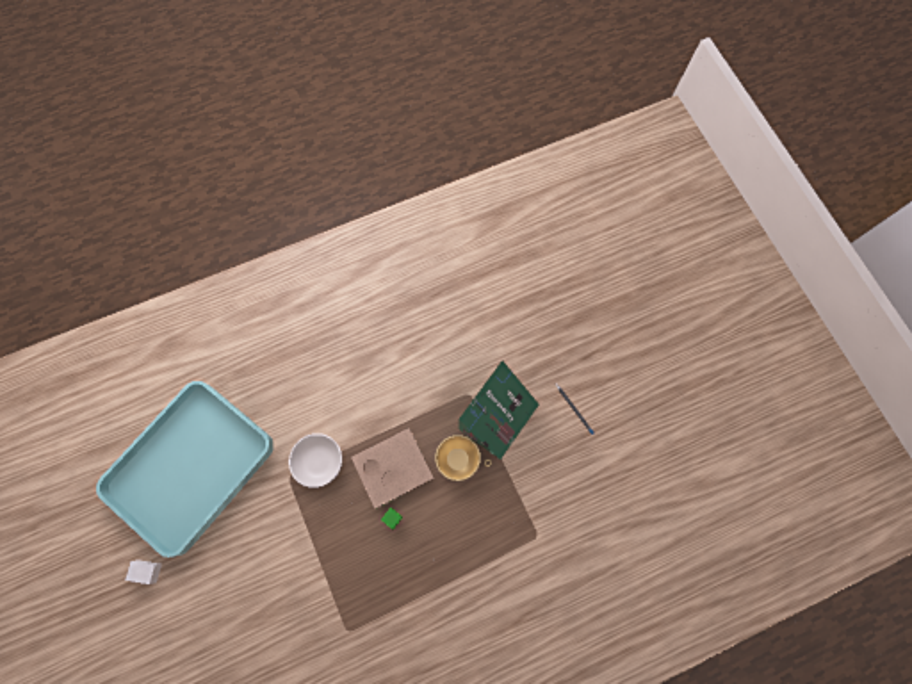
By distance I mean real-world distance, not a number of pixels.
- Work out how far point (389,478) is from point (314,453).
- approx. 15.7 centimetres
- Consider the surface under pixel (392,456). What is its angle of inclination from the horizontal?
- approx. 0 deg
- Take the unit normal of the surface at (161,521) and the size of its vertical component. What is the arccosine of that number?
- approx. 0 deg
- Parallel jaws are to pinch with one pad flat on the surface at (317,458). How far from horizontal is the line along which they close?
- approx. 89 deg
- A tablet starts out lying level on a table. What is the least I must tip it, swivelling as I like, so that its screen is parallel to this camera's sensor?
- approx. 16 deg
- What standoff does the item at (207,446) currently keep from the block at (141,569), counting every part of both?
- approx. 2.2 centimetres
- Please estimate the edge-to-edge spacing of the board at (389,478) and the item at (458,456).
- approx. 1.9 centimetres
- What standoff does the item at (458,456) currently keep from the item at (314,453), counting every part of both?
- approx. 18.0 centimetres
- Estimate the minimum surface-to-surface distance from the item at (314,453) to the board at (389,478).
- approx. 1.9 centimetres
